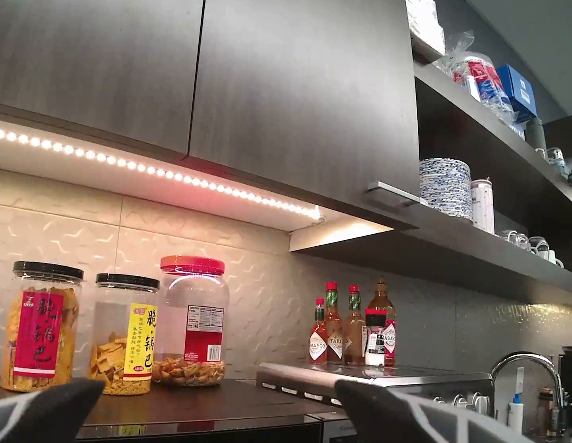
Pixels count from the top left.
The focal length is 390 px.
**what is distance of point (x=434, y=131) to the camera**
It's 1133mm away.

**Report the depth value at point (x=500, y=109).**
Around 1214mm.

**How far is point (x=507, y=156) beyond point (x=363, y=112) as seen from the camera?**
572mm.

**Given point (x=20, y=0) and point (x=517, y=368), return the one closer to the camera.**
Point (x=20, y=0).

